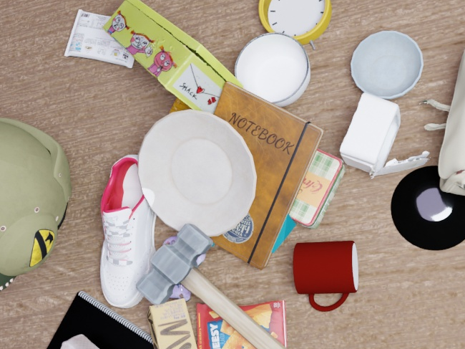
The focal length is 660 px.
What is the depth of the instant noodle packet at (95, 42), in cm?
113.1
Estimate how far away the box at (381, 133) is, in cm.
93.0
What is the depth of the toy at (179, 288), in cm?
100.5
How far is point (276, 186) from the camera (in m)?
0.953
